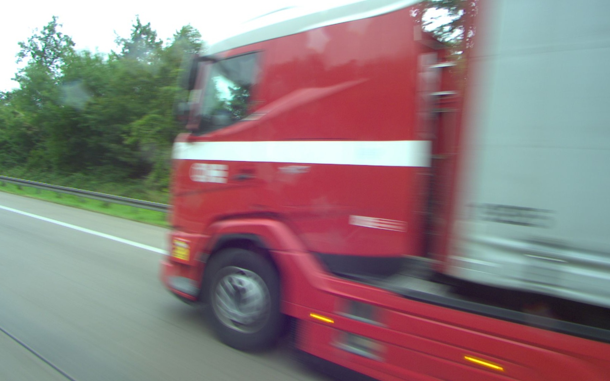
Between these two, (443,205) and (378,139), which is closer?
(443,205)

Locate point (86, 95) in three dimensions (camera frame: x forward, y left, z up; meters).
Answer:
(24.94, 15.74, 6.53)

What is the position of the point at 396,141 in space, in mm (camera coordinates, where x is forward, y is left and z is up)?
(2778, -720, 371)

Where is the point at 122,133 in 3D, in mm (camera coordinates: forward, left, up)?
(21129, 11076, 3338)

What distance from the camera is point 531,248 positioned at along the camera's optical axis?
2.30 meters

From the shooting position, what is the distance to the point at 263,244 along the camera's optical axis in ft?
10.8

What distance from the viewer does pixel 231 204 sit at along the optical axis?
3.61 m

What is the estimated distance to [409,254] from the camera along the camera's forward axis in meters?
2.67

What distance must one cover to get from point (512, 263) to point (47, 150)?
114ft

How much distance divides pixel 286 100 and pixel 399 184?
51.1 inches

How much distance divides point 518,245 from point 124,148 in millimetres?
22683

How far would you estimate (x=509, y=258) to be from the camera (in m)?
2.53

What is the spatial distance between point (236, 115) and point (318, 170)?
3.56 feet

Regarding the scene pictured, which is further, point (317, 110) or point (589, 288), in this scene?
point (317, 110)

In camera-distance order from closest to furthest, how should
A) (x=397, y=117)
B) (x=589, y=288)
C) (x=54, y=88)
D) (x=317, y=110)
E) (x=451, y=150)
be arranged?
(x=589, y=288) → (x=451, y=150) → (x=397, y=117) → (x=317, y=110) → (x=54, y=88)

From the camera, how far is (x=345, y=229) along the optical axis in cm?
295

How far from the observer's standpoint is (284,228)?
329 cm

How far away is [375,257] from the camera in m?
2.80

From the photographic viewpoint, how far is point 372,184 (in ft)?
9.31

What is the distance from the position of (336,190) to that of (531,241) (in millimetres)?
1429

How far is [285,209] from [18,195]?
65.8ft

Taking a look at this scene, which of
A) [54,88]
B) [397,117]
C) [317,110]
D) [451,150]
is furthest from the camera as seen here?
[54,88]

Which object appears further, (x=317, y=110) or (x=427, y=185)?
(x=317, y=110)
